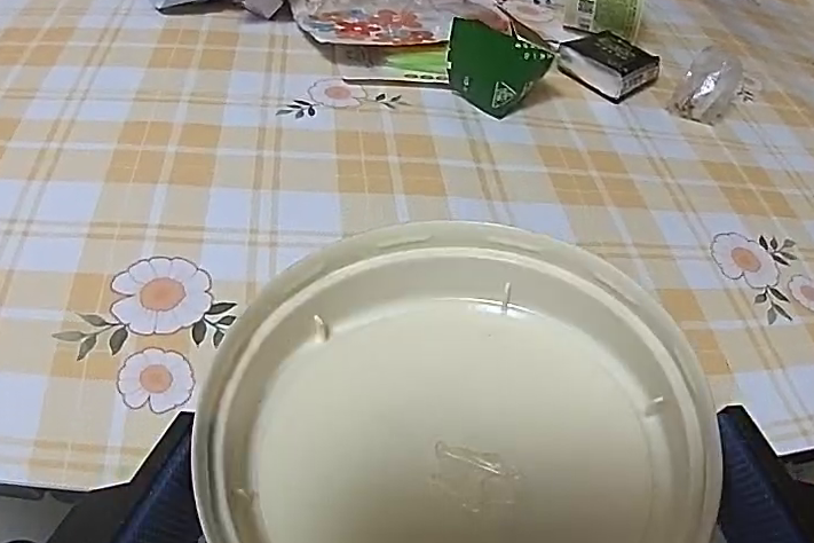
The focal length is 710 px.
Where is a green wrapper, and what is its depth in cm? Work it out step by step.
Pixel: (497, 65)
Edge pixels: (450, 57), (534, 86)
Apparent span = √((534 − 450)² + (86 − 57)²) = 89 px
Real span ≈ 4.8 cm
Depth = focal length × real span ÷ apparent span = 710 × 4.8 ÷ 89 = 38.3 cm
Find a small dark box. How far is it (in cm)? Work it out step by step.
Pixel: (611, 65)
Edge pixels: (562, 42), (646, 86)
Apparent span = √((646 − 562)² + (86 − 42)²) = 95 px
Real span ≈ 6.1 cm
Depth = focal length × real span ÷ apparent span = 710 × 6.1 ÷ 95 = 45.6 cm
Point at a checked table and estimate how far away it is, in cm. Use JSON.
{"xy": [5, 197], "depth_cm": 25.7}
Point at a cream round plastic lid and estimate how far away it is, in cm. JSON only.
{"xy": [457, 466], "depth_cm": 11.5}
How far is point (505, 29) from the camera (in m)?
0.43
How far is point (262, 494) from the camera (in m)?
0.11
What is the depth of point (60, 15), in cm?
38.3
